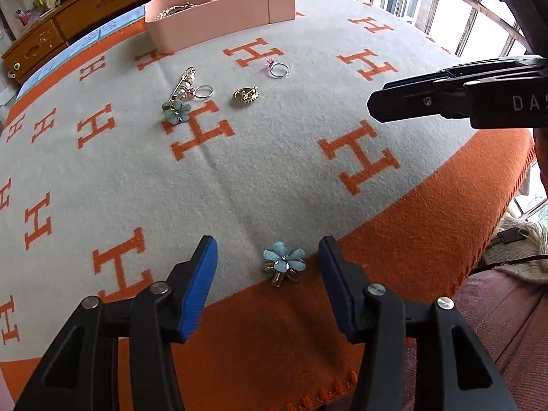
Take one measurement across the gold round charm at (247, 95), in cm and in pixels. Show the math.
Physical span ≈ 2.0 cm
Endpoints: (233, 97), (258, 94)
Span in pixels = √((258 - 233)² + (97 - 94)²) = 25 px
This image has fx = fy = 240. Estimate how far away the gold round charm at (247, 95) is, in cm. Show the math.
Distance from the camera = focal length · physical span / span in pixels = 240 · 2.0 / 25 = 19.2 cm
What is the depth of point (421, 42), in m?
0.230
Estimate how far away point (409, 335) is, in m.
0.061
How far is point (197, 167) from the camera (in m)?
0.156
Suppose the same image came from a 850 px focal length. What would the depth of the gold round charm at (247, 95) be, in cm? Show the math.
Distance from the camera = focal length · physical span / span in pixels = 850 · 2.0 / 25 = 68.0 cm
